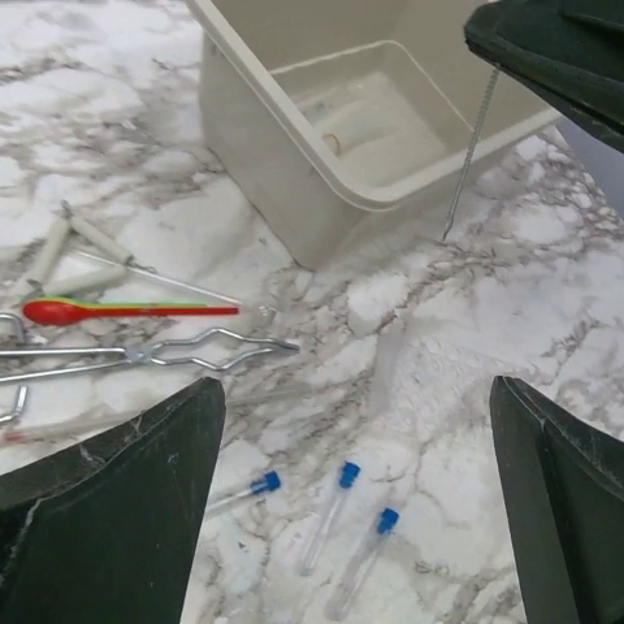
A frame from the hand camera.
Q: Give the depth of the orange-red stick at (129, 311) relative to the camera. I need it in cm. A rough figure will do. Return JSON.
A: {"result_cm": 41}
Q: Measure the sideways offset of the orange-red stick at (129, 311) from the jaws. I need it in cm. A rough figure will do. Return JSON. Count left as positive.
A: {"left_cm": 18}
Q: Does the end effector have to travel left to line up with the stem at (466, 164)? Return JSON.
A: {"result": false}
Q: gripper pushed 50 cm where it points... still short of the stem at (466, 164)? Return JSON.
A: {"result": false}
